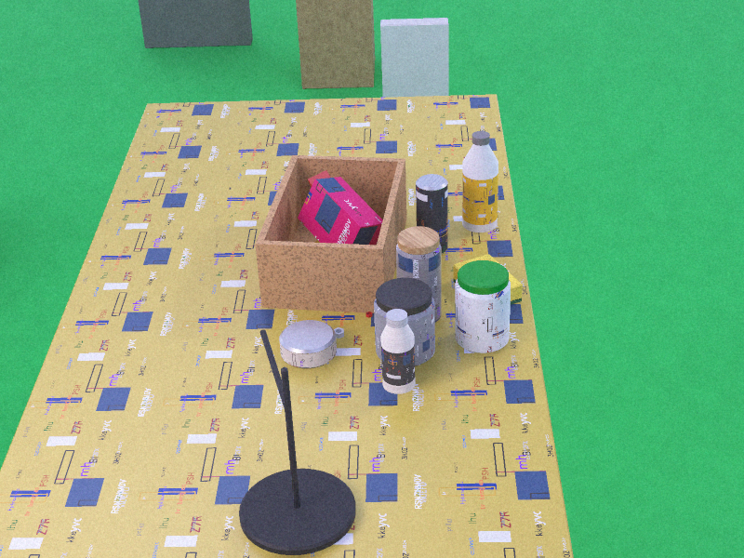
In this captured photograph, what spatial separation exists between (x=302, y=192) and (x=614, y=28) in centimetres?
342.1

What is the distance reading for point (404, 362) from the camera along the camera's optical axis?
173.1cm

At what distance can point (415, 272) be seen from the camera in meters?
1.837

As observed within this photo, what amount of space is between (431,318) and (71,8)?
438.4 centimetres

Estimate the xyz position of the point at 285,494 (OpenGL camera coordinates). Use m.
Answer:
(-0.112, -0.278, -1.573)

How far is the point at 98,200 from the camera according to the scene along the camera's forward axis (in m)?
4.129

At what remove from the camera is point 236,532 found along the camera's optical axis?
1538 millimetres

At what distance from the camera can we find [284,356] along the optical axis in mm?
1825

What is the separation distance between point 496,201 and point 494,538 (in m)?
0.758

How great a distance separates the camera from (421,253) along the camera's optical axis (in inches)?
71.69

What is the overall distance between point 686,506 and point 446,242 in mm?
1114

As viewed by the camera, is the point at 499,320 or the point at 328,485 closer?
the point at 328,485

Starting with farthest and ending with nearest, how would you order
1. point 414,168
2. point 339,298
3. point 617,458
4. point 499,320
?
point 617,458 → point 414,168 → point 339,298 → point 499,320

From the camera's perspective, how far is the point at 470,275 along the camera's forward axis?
1793mm

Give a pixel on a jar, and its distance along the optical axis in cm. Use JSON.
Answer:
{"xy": [416, 309], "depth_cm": 175.6}

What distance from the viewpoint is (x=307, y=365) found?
5.941 ft

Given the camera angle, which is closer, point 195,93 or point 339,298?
point 339,298

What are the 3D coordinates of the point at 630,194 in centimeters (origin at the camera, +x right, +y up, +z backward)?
(85.2, 27.8, -402.9)
